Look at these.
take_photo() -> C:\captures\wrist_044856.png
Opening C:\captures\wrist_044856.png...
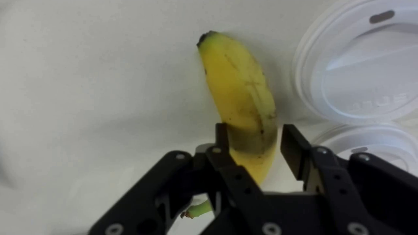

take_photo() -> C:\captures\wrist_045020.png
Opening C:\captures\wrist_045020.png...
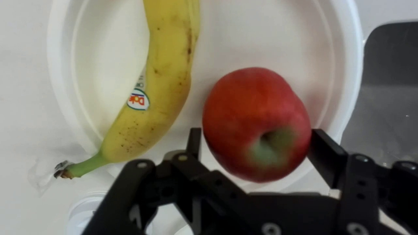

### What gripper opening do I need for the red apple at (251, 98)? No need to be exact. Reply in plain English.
In reality, the red apple at (251, 98) is 62 millimetres wide.

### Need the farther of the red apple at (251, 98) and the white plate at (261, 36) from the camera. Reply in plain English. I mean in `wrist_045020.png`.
As for the red apple at (251, 98) and the white plate at (261, 36), the farther away is the white plate.

